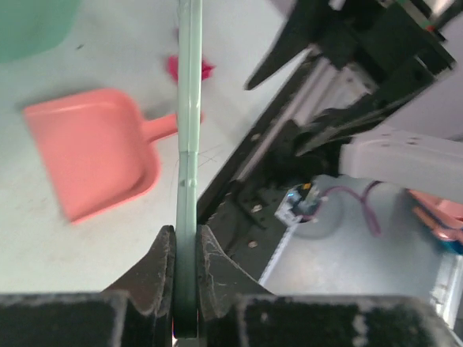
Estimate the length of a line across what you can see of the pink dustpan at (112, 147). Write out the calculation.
True size ≈ 13.8 cm
Edge pixels: (90, 92), (133, 197)
Apparent size = √((133 - 90)² + (197 - 92)²) = 113 px
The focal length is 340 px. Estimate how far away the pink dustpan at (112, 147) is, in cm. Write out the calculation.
Depth = focal length × true size / apparent size = 340 × 13.8 / 113 = 41.5 cm
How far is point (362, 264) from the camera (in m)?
0.61
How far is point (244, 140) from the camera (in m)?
0.54
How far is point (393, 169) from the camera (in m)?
0.39
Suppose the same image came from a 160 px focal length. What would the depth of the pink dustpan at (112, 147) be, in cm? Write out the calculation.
Depth = focal length × true size / apparent size = 160 × 13.8 / 113 = 19.5 cm
